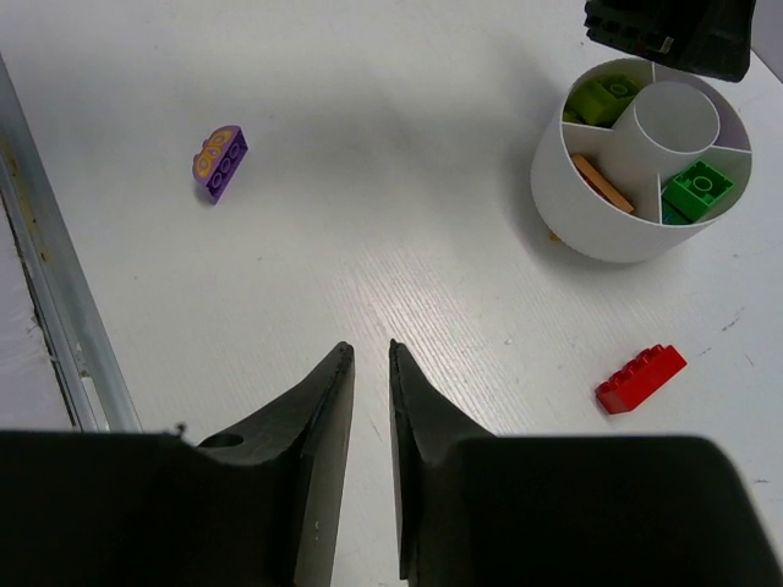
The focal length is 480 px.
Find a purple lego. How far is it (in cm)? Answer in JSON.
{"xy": [224, 149], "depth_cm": 40.0}
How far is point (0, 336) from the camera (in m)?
0.362
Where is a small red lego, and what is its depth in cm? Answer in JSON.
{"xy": [620, 394], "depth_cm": 36.0}
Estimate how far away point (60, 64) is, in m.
0.454
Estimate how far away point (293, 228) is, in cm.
41.6
